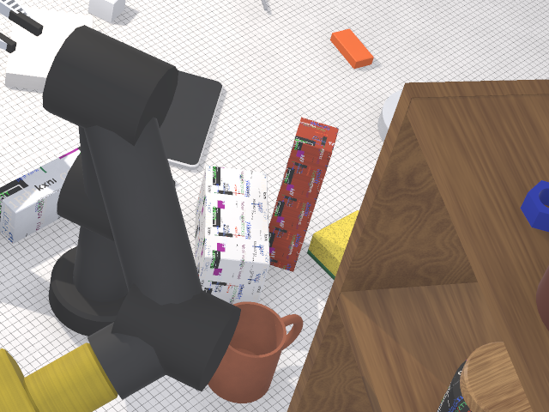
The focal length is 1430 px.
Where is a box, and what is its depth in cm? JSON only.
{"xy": [232, 233], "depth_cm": 150.9}
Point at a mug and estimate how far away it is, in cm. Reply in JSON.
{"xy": [253, 339], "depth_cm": 148.1}
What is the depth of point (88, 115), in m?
1.19
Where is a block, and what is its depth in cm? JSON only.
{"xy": [352, 48], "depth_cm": 184.8}
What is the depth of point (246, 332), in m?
1.48
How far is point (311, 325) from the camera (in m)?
1.54
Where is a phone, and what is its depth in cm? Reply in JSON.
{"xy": [190, 119], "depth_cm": 170.8}
